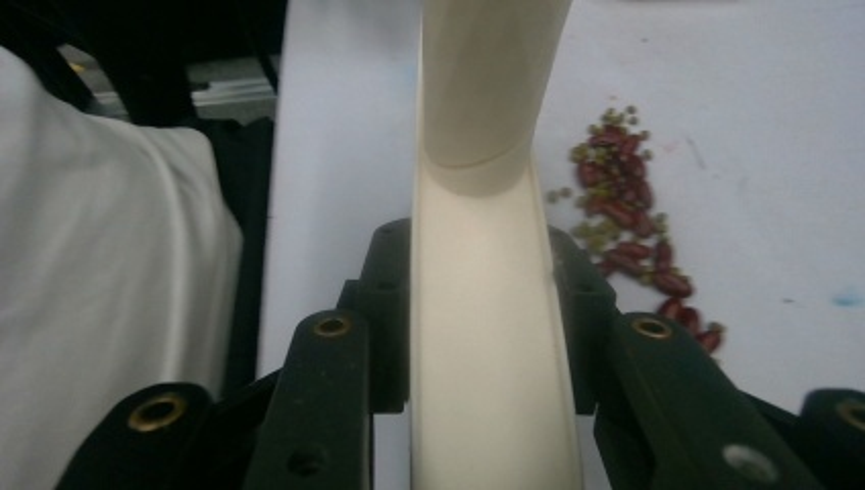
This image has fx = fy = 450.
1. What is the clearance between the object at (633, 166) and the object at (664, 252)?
37 mm
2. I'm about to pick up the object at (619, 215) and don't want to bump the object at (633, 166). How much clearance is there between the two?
20 mm
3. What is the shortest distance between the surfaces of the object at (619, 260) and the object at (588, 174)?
39 mm
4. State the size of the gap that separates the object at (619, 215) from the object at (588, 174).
13 mm
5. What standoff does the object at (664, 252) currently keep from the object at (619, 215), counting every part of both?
12 mm
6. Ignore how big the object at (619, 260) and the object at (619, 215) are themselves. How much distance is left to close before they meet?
16 mm
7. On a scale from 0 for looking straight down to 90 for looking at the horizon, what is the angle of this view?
34°
